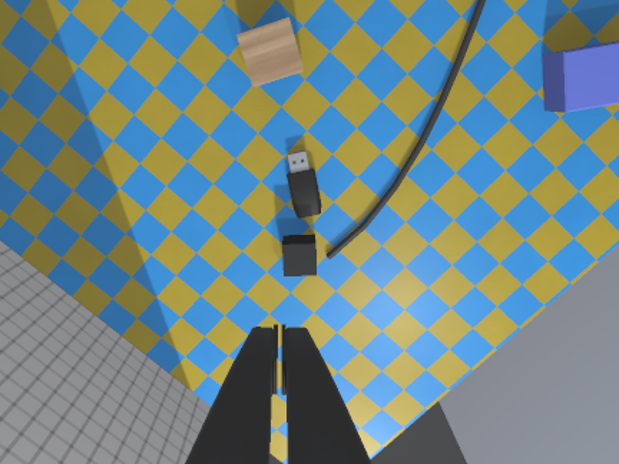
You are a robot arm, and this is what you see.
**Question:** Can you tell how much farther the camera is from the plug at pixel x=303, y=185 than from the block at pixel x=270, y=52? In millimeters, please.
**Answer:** 46

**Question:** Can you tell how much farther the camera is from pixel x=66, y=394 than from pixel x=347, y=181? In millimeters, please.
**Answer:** 72

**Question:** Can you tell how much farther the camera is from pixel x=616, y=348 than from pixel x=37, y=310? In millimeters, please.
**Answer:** 249

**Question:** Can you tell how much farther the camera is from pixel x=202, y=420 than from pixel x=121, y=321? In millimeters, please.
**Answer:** 156

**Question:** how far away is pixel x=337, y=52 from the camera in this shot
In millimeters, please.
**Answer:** 310

